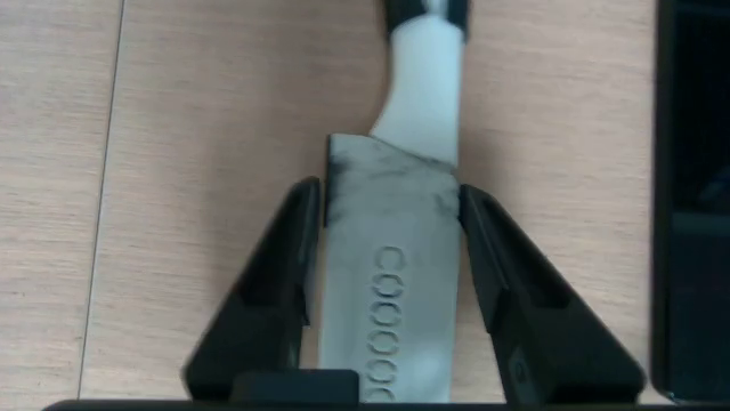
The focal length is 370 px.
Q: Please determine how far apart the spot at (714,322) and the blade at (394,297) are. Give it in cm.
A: 13.8 cm.
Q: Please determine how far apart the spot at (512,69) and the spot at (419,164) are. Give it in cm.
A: 7.5 cm.
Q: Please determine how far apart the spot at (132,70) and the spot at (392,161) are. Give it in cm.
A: 11.3 cm.
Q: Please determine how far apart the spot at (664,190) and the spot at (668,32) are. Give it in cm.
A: 6.7 cm.
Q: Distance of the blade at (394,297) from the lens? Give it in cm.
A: 11.9 cm.
